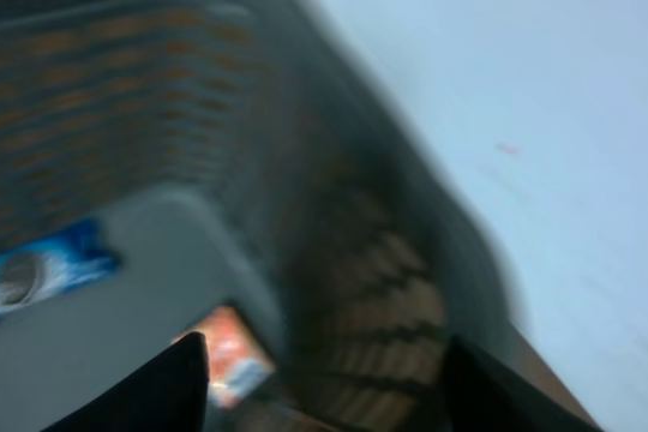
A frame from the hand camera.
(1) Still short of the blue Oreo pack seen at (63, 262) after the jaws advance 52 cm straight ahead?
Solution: no
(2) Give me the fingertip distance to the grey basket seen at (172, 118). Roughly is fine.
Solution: Approximately 0.26 m.
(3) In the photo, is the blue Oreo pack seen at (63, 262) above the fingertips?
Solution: Yes.
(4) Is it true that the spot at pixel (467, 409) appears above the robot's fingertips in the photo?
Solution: No.
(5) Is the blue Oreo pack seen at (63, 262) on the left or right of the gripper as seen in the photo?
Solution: Pretty sure it's left.
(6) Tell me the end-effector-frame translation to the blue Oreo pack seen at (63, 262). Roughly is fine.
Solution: Move the gripper 0.22 m to the left, 0.11 m down and 0.21 m forward.
